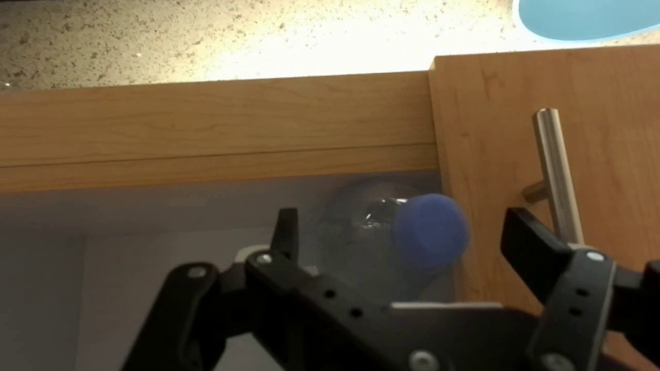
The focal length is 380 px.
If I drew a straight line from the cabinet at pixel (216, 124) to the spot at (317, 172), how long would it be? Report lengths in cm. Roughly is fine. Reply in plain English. approx 7 cm
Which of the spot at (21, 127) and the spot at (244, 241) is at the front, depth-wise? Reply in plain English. The spot at (21, 127) is nearer the lens.
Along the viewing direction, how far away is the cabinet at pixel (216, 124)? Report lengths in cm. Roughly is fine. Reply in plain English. It's 24 cm away.
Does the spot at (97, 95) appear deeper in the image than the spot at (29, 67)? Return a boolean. false
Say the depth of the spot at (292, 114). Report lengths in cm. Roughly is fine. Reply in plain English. 24 cm from the camera.
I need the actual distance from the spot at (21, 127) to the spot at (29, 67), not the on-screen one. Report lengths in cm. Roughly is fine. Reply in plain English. Straight line: 42 cm.
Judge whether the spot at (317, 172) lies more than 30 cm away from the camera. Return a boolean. false
